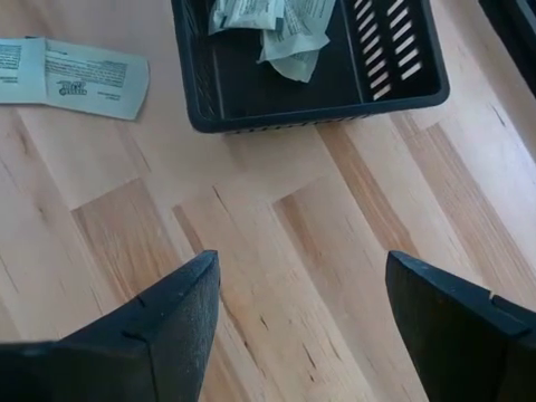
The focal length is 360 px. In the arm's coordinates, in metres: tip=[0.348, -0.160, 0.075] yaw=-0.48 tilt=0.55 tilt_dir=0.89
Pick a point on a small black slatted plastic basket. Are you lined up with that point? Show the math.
Small black slatted plastic basket: pixel (381, 74)
Going straight down, the gripper lands at: (275, 264)
Error right in the picture ≈ 0.055 m
Error up in the picture ≈ 0.101 m
Picture right, in the arm's axes = (cos(yaw), sin(yaw)) = (cos(-0.48), sin(-0.48)) = (0.887, -0.462)
Picture up, in the arm's axes = (-sin(yaw), cos(yaw)) = (0.462, 0.887)
Move = error right * picture right + error up * picture up = 0.055 * (0.887, -0.462) + 0.101 * (0.462, 0.887) = (0.095, 0.064) m
Goal = tip + move = (0.348, -0.160) + (0.095, 0.064) = (0.443, -0.096) m
Length of the move = sqrt(0.095^2 + 0.064^2) = 0.115 m
Lined up (within 0.02 m)? 0.115 >= 0.02, so no
